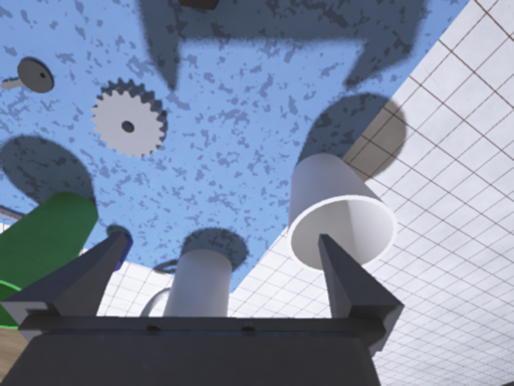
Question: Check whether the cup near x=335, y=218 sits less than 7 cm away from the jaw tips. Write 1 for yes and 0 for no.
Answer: 0

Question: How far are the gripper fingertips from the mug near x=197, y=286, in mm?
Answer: My estimate: 144 mm.

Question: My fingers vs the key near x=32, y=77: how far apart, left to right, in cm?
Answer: Roughly 14.7 cm left for the key near x=32, y=77.

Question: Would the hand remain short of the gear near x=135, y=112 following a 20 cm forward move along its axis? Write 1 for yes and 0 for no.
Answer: 0

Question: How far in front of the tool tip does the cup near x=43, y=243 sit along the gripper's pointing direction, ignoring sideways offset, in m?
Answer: Around 0.040 m to go.

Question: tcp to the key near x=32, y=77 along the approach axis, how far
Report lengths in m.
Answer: That'd be 0.099 m.

